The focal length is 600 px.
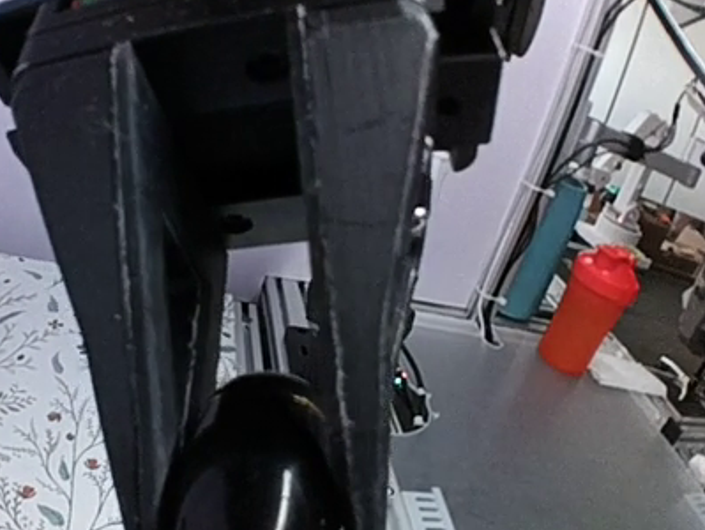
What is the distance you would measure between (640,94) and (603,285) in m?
3.569

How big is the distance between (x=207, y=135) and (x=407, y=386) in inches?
20.71

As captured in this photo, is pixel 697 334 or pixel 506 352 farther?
pixel 697 334

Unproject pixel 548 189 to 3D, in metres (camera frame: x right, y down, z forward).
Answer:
(0.249, -0.094, 0.734)

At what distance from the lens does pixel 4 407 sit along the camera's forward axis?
40.7 cm

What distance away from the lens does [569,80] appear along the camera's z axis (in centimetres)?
67.4

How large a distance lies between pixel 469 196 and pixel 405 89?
0.672 meters

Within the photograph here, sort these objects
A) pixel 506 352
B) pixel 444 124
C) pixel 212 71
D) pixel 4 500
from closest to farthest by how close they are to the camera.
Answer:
pixel 212 71 < pixel 444 124 < pixel 4 500 < pixel 506 352

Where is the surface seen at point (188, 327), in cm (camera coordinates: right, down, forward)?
(-2.4, 0.9, 8.5)

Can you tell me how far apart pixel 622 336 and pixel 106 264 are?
3.319 metres

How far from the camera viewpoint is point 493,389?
2.184 feet

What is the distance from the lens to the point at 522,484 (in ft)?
1.740

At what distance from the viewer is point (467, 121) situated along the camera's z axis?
125 mm

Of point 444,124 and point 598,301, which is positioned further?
point 598,301

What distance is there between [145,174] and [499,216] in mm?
711

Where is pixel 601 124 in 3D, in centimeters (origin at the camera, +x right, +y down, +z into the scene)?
(31.4, -17.3, 69.9)

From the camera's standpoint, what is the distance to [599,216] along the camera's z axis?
1317 millimetres

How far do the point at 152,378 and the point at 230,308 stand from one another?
0.581 metres

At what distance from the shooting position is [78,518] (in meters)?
0.348

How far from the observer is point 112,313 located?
3.06 inches

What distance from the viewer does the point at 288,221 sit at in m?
0.135

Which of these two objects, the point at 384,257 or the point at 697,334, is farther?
the point at 697,334

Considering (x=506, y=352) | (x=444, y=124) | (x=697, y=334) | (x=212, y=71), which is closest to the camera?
(x=212, y=71)
